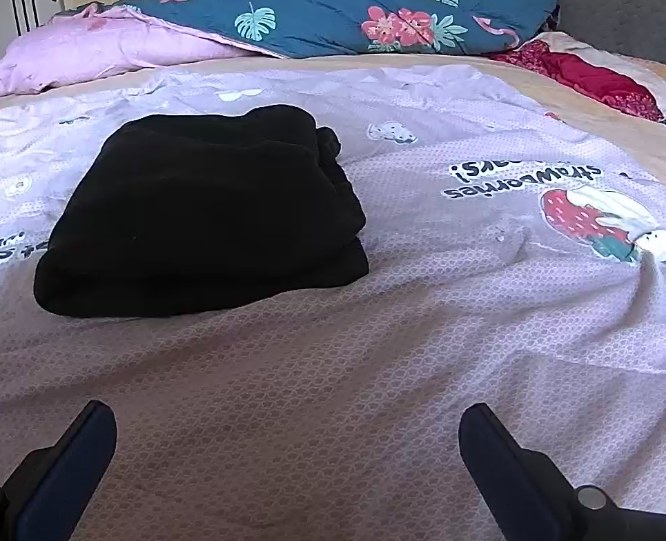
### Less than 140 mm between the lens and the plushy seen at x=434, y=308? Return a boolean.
Not in view.

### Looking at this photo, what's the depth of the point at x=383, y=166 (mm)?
389 mm.

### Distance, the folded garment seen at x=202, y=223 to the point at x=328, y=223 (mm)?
67 mm.

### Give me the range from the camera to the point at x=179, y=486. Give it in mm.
143 mm.

